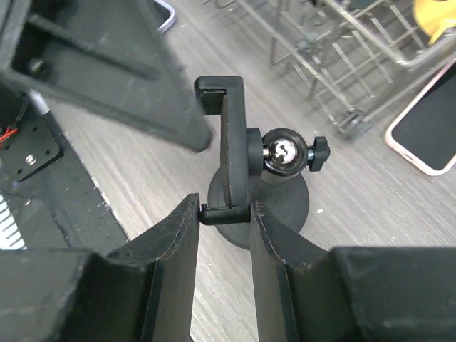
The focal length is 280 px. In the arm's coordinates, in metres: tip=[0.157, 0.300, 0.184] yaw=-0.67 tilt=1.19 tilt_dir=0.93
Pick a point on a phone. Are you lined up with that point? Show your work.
Phone: at (422, 135)
Spot straight below the gripper: (223, 204)
Error right in the image ≈ 0.211 m
Error up in the image ≈ 0.110 m
Image right, in the arm's axes = (cos(yaw), sin(yaw)) = (cos(-0.67), sin(-0.67)) = (0.784, -0.621)
Image up, in the arm's axes = (-sin(yaw), cos(yaw)) = (0.621, 0.784)
Move = error right · image right + error up · image up = 0.211 · (0.784, -0.621) + 0.110 · (0.621, 0.784) = (0.234, -0.045) m
Goal = tip + move = (0.157, 0.300) + (0.234, -0.045) = (0.391, 0.255) m
Distance to move = √(0.234² + (-0.045)²) = 0.238 m
Lined up (within 0.02 m)? 0.238 ≥ 0.02, so no
